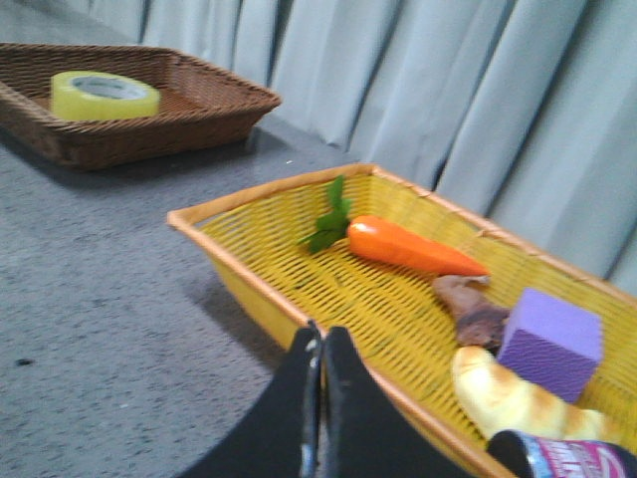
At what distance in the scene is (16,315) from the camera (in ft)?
1.042

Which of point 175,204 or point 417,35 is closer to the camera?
point 175,204

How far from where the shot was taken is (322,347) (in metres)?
0.100

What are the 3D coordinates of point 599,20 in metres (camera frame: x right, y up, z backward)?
(0.315, 0.236, -0.558)

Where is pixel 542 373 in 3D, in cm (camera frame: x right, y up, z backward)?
(15.9, -10.4, -35.3)

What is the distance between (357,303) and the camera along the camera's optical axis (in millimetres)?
421

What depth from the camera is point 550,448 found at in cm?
26.7

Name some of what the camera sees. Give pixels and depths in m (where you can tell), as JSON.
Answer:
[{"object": "dark container", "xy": [567, 459], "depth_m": 0.264}, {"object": "purple foam block", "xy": [549, 342], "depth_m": 0.346}, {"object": "yellow basket", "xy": [290, 300]}, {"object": "toy carrot", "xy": [408, 246], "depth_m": 0.464}]

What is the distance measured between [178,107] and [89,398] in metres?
0.509

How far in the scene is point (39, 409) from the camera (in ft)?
0.874

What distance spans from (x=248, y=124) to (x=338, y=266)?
0.288 m

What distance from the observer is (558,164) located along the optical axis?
605 millimetres

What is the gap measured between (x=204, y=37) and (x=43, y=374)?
748mm

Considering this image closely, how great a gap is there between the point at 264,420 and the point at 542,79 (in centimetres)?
61.4

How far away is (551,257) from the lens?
45.6cm

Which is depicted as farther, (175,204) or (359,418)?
(175,204)

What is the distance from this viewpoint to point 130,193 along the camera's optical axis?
1.600 feet

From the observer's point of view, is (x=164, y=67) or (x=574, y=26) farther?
(x=164, y=67)
